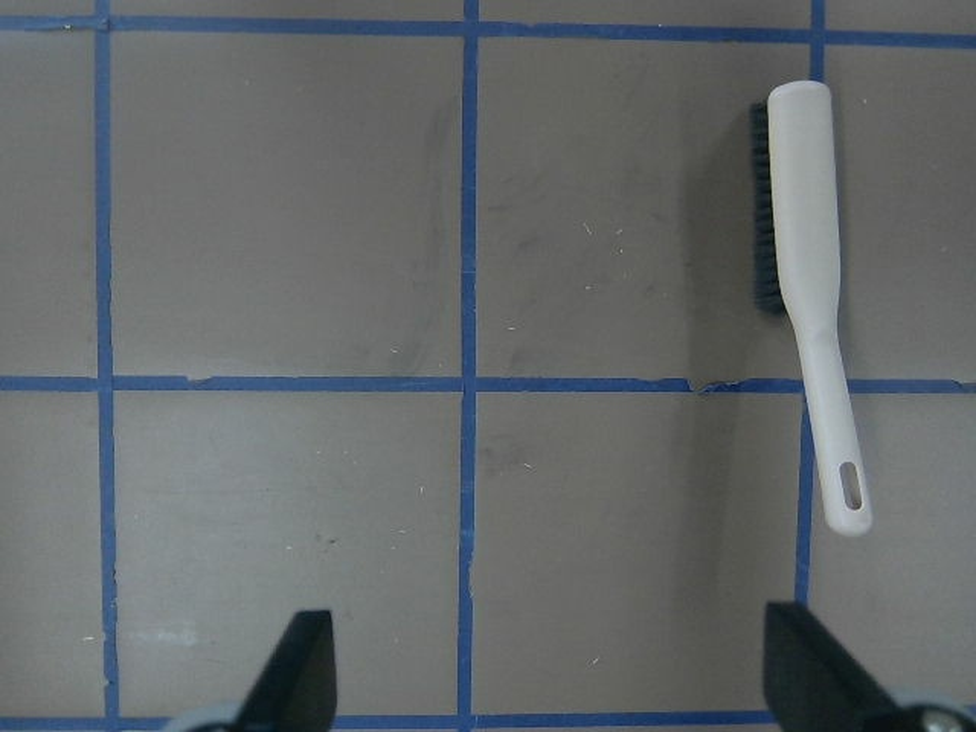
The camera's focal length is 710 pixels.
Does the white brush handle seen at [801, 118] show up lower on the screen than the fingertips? No.
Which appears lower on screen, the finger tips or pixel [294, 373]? In the photo, the finger tips appear lower than pixel [294, 373].
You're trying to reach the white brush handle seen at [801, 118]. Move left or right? Easy: right.
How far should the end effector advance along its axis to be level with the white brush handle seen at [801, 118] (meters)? 0.292 metres from the fingertips.
